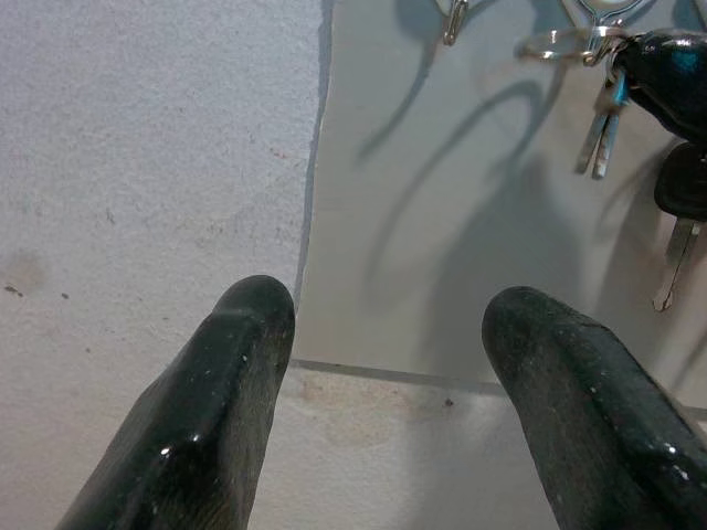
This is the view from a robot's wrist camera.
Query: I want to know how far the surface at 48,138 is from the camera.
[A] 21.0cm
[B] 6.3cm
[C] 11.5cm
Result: [A]
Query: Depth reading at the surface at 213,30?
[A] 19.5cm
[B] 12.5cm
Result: [A]
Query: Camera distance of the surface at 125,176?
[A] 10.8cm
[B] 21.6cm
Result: [B]
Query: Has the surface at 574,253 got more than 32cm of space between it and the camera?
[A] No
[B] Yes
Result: [A]
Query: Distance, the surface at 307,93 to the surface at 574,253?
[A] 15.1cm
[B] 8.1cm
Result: [A]
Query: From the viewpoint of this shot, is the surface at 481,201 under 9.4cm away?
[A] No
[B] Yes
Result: [A]
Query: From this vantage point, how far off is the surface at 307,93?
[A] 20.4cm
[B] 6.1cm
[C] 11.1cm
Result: [A]
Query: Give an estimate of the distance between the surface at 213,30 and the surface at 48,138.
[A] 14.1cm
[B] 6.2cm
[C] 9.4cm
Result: [C]
